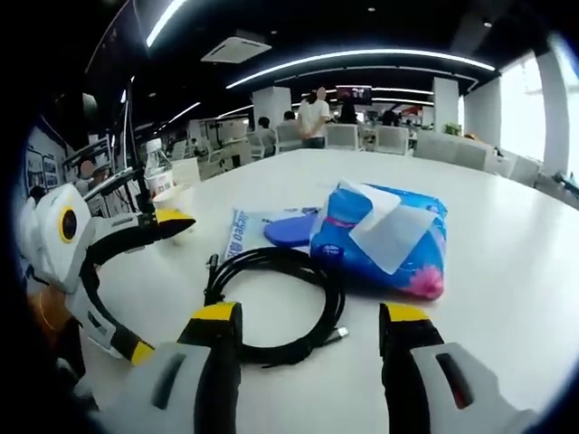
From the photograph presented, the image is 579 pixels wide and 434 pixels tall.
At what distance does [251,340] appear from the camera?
14.0 cm

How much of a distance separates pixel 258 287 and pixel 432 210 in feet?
0.69

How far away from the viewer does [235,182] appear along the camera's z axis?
0.59 metres

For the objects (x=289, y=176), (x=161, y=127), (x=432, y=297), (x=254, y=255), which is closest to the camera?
(x=432, y=297)

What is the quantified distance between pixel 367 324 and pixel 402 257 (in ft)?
0.23

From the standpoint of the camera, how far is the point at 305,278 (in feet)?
0.68

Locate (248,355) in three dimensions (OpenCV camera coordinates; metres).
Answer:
(-0.044, 0.110, 0.121)

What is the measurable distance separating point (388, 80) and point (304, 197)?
4.97 m

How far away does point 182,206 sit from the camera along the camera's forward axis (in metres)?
0.24

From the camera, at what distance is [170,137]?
397.8 cm

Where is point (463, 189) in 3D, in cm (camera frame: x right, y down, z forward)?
(48.8, -9.2, 42.3)

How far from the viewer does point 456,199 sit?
1.201ft

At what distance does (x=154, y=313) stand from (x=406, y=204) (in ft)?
1.02

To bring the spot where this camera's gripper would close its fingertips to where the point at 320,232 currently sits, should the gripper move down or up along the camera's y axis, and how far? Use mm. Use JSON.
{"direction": "up", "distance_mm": 41}

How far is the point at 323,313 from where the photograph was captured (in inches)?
6.04

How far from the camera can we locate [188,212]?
0.822 ft

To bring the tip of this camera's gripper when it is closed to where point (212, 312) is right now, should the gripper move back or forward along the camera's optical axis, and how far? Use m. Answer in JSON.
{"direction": "back", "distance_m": 0.040}

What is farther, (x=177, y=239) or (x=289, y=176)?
(x=289, y=176)

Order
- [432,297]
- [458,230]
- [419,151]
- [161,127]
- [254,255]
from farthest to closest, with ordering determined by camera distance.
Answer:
1. [161,127]
2. [419,151]
3. [458,230]
4. [254,255]
5. [432,297]

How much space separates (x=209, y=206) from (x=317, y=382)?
0.43 metres

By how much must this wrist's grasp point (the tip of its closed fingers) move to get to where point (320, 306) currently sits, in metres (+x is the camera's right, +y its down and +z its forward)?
(0.006, 0.029, 0.045)

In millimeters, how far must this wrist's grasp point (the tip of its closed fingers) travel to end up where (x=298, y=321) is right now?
51

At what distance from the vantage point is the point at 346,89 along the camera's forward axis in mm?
2783

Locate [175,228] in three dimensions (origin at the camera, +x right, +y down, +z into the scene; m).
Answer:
(-0.159, 0.011, 0.200)

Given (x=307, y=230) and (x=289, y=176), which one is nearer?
(x=307, y=230)

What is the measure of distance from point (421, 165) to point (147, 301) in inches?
37.15

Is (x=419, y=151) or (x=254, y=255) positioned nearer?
(x=254, y=255)
